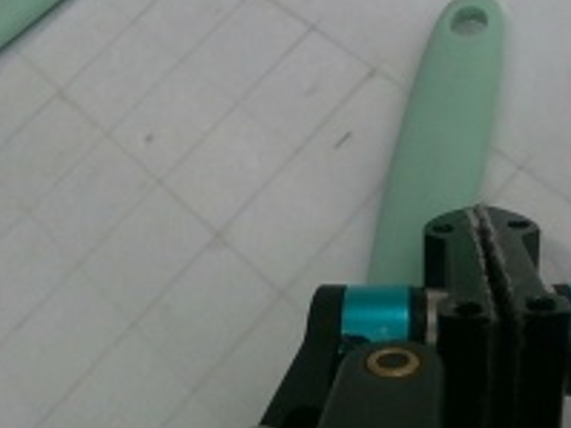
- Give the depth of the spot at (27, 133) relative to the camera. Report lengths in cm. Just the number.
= 15.8
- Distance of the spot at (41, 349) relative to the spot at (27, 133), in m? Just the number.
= 0.052
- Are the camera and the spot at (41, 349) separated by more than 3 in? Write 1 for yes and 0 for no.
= 1
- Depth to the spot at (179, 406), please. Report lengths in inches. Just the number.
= 4.7
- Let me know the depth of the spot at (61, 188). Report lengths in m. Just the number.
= 0.148
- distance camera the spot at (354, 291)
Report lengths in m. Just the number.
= 0.080
